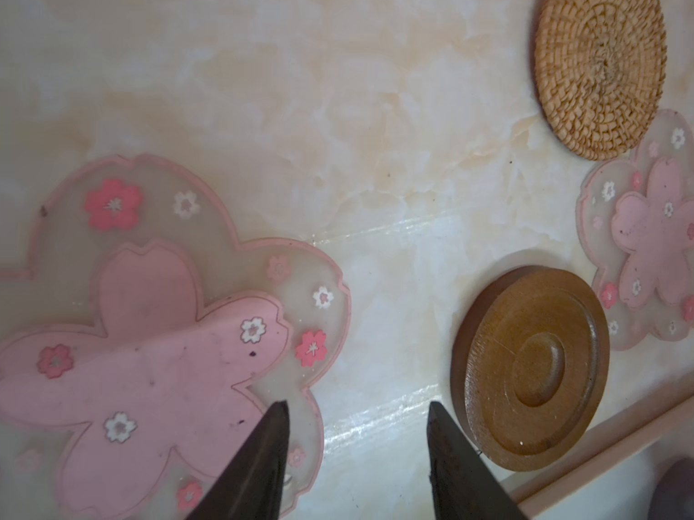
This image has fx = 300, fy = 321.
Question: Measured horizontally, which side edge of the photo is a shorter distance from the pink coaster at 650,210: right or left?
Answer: right

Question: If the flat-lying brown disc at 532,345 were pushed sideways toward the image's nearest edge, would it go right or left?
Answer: right

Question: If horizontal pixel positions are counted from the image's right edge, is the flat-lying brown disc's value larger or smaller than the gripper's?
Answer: smaller

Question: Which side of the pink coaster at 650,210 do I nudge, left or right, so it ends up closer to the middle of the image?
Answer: right

